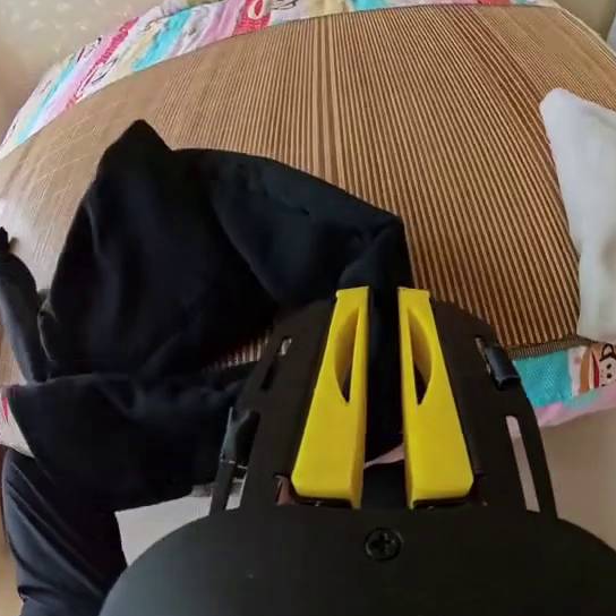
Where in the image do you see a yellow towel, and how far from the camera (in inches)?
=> no yellow towel visible
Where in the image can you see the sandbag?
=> sandbag not found
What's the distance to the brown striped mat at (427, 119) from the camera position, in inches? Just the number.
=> 16.7
